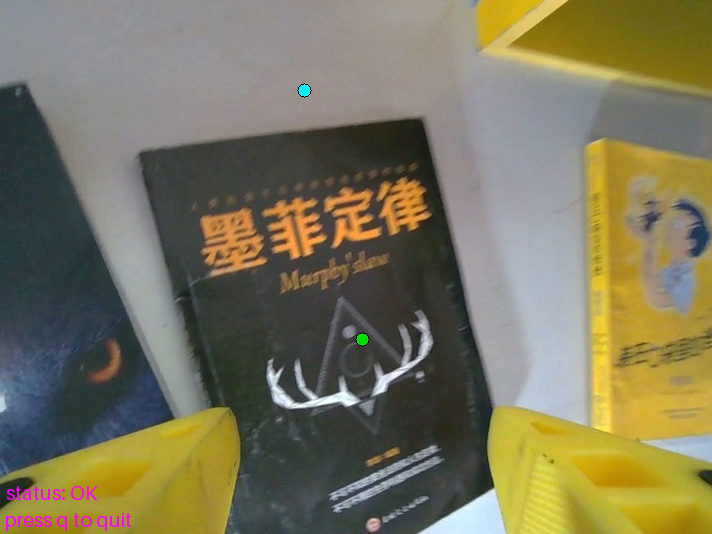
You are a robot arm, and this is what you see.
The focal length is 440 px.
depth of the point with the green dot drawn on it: 21.9 cm
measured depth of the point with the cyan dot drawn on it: 23.4 cm
